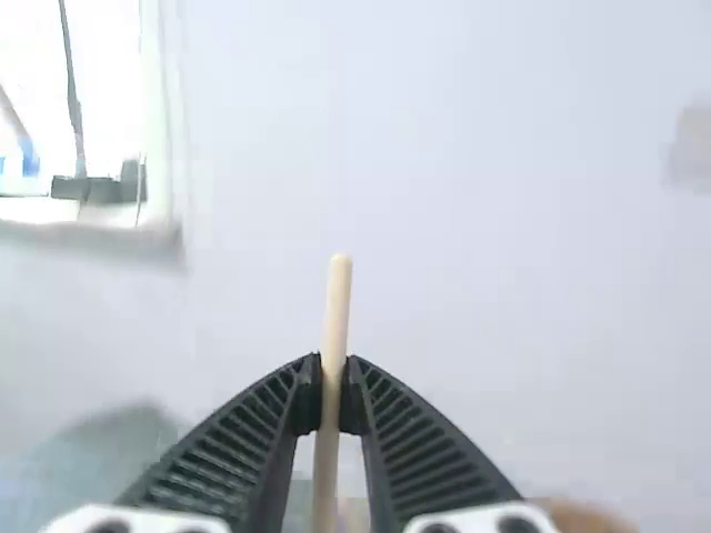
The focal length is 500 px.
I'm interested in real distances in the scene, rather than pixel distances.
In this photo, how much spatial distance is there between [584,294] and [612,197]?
0.08 m

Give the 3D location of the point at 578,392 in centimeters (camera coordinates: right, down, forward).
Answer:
(18.4, 10.9, 44.0)

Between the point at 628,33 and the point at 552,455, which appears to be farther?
the point at 552,455

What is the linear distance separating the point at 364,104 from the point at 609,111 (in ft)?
0.70

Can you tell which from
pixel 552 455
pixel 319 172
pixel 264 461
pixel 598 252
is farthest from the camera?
pixel 319 172

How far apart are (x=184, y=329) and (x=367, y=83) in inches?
15.67

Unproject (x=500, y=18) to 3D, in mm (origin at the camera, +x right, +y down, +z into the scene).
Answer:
(106, -199, 402)

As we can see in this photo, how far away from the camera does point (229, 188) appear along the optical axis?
1.921ft

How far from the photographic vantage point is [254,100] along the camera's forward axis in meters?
0.54

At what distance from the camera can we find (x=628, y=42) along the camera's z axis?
36.1cm

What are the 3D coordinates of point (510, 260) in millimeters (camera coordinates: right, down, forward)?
(127, -6, 444)

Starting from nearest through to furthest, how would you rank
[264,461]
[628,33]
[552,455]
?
[264,461]
[628,33]
[552,455]

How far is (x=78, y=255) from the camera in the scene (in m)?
0.72

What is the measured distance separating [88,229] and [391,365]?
474 millimetres

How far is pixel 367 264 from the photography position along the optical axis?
20.41 inches

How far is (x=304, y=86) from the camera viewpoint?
0.51 meters

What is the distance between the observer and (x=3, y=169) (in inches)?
28.96

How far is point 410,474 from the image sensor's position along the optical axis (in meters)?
0.09

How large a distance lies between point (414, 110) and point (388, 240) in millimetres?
126

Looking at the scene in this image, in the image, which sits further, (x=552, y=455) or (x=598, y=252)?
(x=552, y=455)

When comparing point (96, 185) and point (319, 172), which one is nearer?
point (319, 172)

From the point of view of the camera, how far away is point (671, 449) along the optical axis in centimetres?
41.4

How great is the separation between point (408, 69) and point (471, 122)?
77 millimetres
